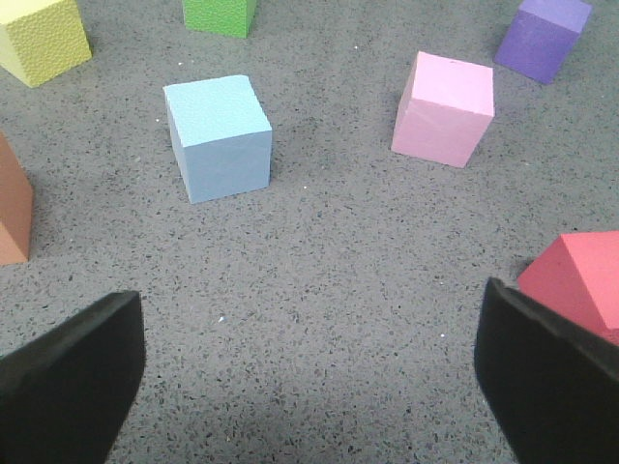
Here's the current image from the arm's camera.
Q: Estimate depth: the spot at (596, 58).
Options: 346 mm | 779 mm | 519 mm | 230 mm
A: 519 mm
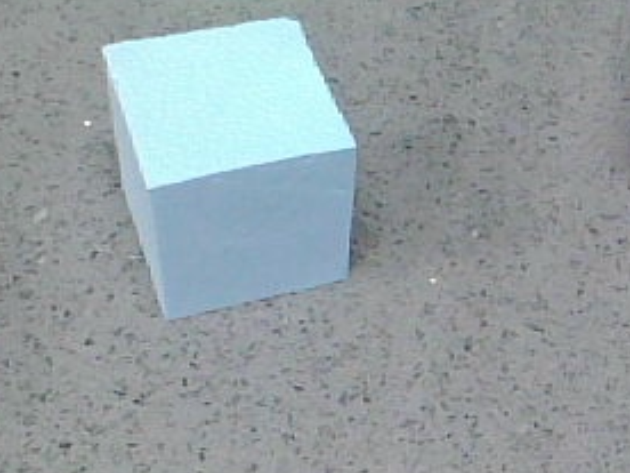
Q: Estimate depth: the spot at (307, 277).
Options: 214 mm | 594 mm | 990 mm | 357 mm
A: 357 mm
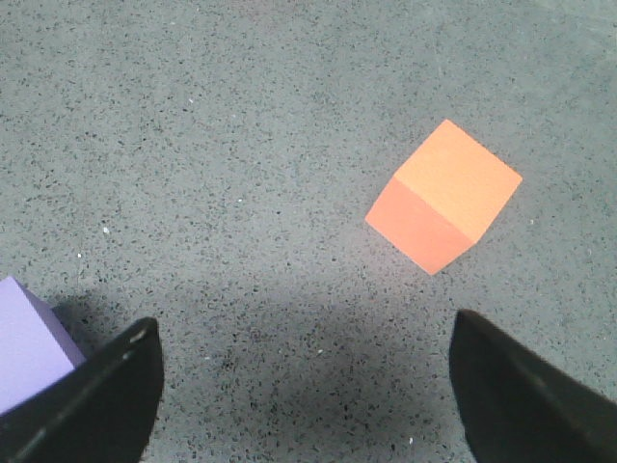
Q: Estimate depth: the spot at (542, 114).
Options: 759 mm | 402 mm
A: 402 mm
